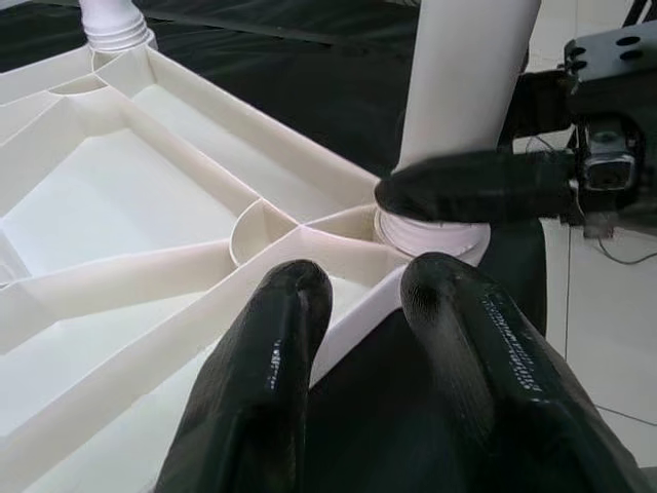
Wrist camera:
Distance of the spot at (190, 81) relative to the spot at (525, 175) in centimeters? Answer in JSON.
=> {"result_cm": 27.1}
At what distance from the camera does the spot at (525, 175) appear in centimeters? Answer in JSON.
=> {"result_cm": 12.3}
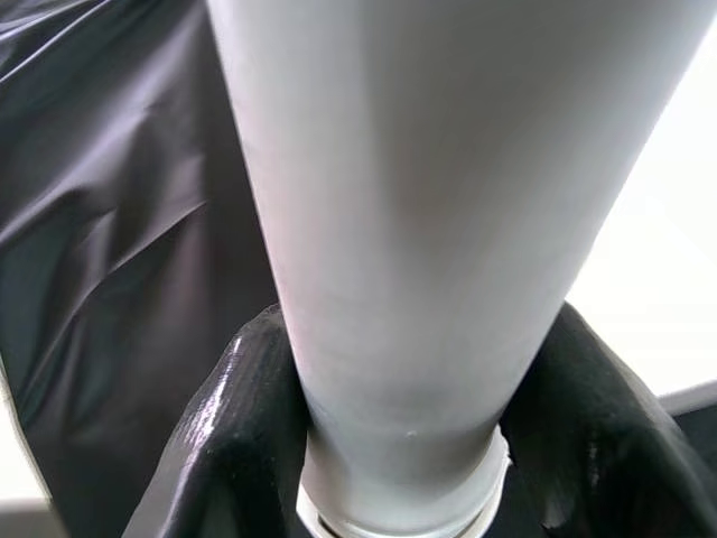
Distance of the spot at (406, 416) relative to the spot at (234, 370) in centimeters? Answer in JSON.
=> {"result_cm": 2.4}
At what distance from the camera does the spot at (455, 409) appear in centimeters? Answer in JSON.
=> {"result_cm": 6.0}
